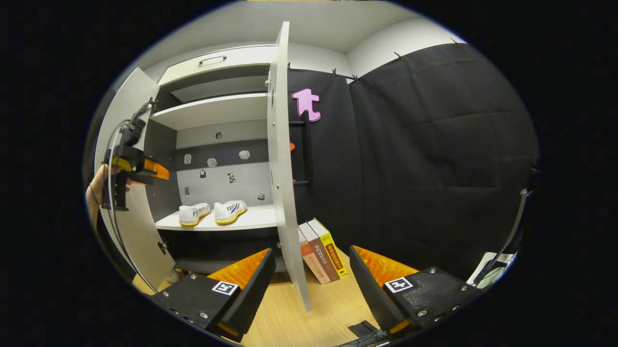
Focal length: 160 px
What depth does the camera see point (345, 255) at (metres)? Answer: It's 0.694 m away.
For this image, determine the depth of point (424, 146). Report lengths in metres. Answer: I'd say 0.680 m.
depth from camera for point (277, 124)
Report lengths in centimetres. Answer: The depth is 18.1 cm.
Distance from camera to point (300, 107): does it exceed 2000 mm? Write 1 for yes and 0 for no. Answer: 0
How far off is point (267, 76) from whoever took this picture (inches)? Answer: Its depth is about 20.2 in.
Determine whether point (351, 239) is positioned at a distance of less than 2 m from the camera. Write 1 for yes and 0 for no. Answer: 1
